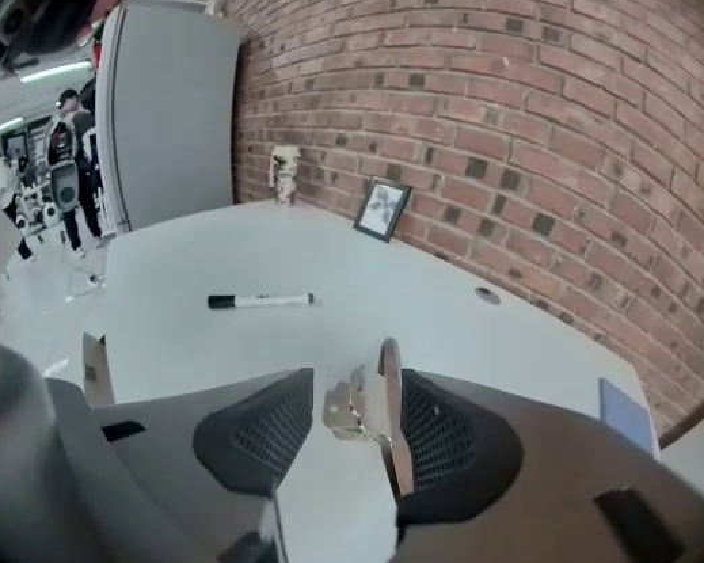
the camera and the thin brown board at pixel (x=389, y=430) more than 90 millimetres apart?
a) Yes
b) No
a)
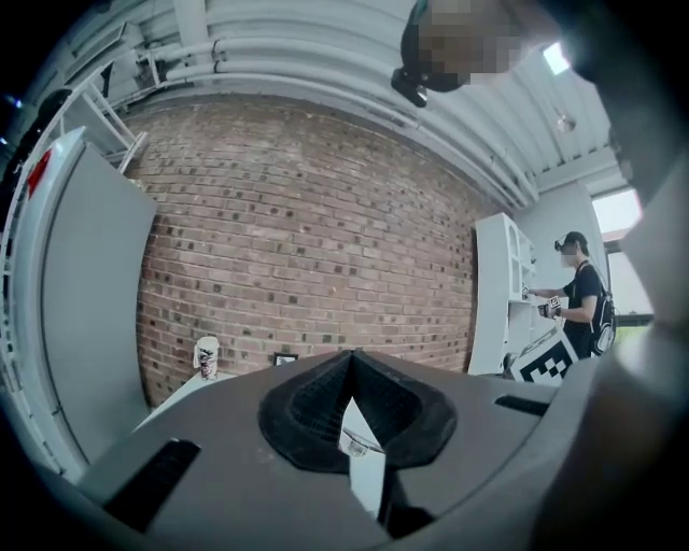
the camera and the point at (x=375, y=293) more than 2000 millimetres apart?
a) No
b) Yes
a)
